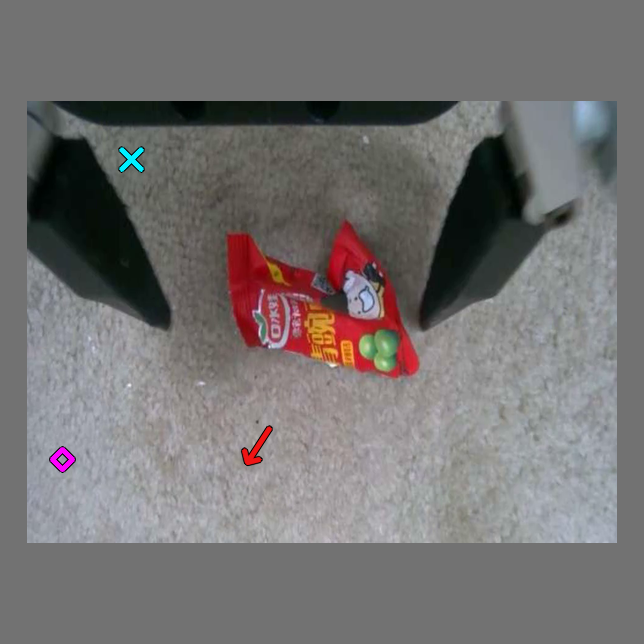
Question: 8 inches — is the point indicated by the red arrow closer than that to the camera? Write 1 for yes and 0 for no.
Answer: 1

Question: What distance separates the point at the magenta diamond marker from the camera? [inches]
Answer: 5.6 inches

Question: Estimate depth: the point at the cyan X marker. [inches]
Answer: 5.1 inches

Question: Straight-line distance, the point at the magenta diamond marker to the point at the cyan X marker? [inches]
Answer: 4.4 inches

